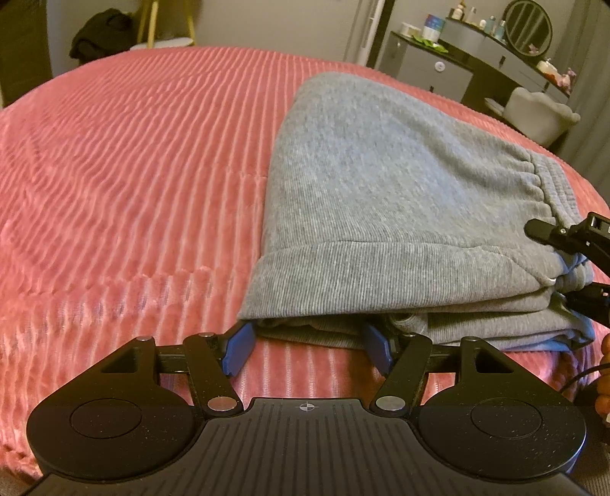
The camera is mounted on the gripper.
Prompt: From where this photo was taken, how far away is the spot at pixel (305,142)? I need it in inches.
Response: It's roughly 7.5 in from the lens.

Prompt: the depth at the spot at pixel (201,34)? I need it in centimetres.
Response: The spot at pixel (201,34) sits about 127.2 cm away.

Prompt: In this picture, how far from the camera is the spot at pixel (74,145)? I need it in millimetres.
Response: It's roughly 216 mm from the lens.

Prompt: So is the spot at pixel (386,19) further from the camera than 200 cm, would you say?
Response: no

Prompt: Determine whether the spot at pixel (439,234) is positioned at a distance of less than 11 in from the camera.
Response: yes

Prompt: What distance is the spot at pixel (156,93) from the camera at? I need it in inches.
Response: Roughly 11.8 in from the viewpoint.

